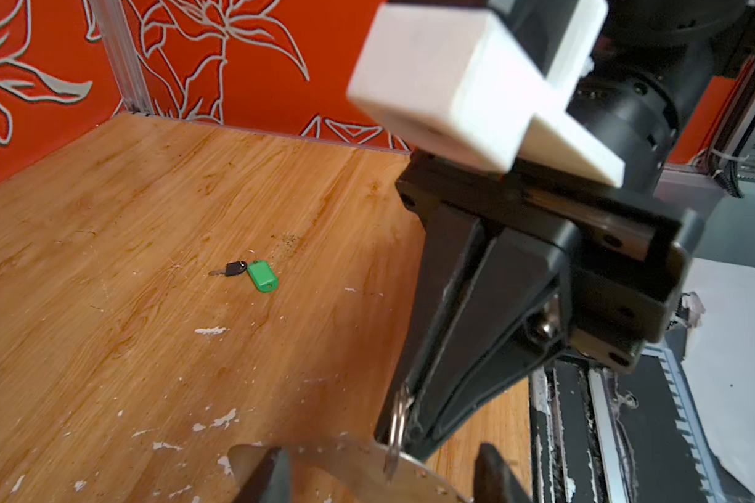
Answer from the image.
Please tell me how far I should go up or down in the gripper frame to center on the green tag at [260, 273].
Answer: 0.156 metres down
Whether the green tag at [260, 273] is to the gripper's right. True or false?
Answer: False
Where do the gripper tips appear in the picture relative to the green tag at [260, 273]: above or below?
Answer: Below
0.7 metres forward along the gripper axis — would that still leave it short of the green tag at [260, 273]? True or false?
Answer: False
